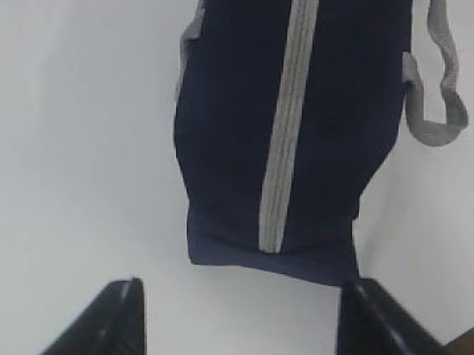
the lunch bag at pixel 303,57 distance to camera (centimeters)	35
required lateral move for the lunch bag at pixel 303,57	right
